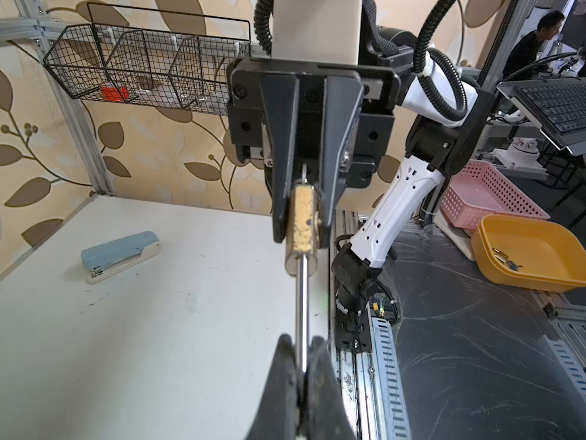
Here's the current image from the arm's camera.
Query: Suppose a sound pulse were emitted from the camera. Which would it hit sooner, the thin steel shackle at pixel (302,293) or the pale blue stapler at pixel (120,254)?
Result: The thin steel shackle
Query: Imagine looking back at the camera from the far side of the scene. Would the thin steel shackle at pixel (302,293) be on your left or right compared to the pale blue stapler at pixel (120,254)?
Result: Left
Query: Trading the positions of the thin steel shackle at pixel (302,293) and the pale blue stapler at pixel (120,254), which of them, the thin steel shackle at pixel (302,293) or the pale blue stapler at pixel (120,254), moves to the left?
Result: The thin steel shackle
Query: First claim: the pale blue stapler at pixel (120,254) is closer to the camera than the thin steel shackle at pixel (302,293). Second claim: the thin steel shackle at pixel (302,293) is closer to the camera than the pale blue stapler at pixel (120,254). Which should be accepted, the first claim or the second claim?
Result: The second claim
